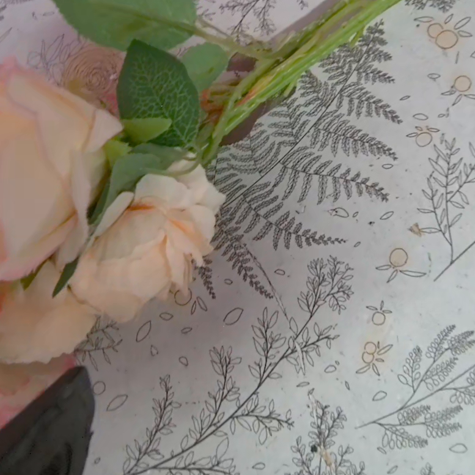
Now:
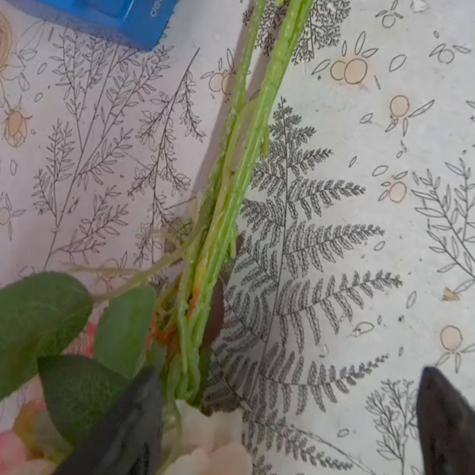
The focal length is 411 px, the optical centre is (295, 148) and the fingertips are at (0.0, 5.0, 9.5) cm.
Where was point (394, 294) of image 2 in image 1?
[377, 204]
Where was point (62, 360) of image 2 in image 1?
[152, 51]
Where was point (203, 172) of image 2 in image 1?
[289, 31]
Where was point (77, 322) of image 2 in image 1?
[174, 38]
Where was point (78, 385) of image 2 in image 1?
[155, 75]
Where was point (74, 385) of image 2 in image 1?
[151, 74]
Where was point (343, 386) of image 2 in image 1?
[300, 242]
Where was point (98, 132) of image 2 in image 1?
out of view
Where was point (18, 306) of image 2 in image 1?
out of view
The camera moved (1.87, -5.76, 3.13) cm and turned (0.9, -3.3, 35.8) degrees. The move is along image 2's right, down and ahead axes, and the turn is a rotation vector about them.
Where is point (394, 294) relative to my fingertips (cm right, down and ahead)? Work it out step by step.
Same point in image 1: (377, 204)
Lens distortion: small
With the camera's turn undone = (377, 204) rotated by (-0.9, 3.3, -35.8) degrees = (420, 144)
Parallax in y = 144 − 294 = -150 px
Pixels from centre = 144 − 148 = -4 px
Depth = (focal length × move down − pixels from centre × move ahead) / parallax = (411 × (-5.76) − (-4) × 3.13) / (-150) = (-2367.36 − (-12.52)) / (-150) = -2354.84 / (-150) = 15.7 cm
Right of the camera ≈ 3.8 cm
Down from the camera ≈ 5.2 cm
From the fingertips = (right, down, depth) − fingertips = (3.8, 5.2, 15.7) − (0.0, 5.0, 9.5) = (3.8, 0.2, 6.2) cm
Between the fingers? no
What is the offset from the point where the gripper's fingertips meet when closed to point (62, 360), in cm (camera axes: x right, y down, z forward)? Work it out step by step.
Same point in image 1: (152, 51)
Lens distortion: small, but non-square pixels can throw off triangulation
Depth ≈ 12.7 cm
Right of the camera ≈ -7.2 cm
Down from the camera ≈ 6.1 cm
From the fingertips = (right, down, depth) − fingertips = (-7.2, 6.1, 12.7) − (0.0, 5.0, 9.5) = (-7.2, 1.1, 3.2) cm
Between the fingers? no
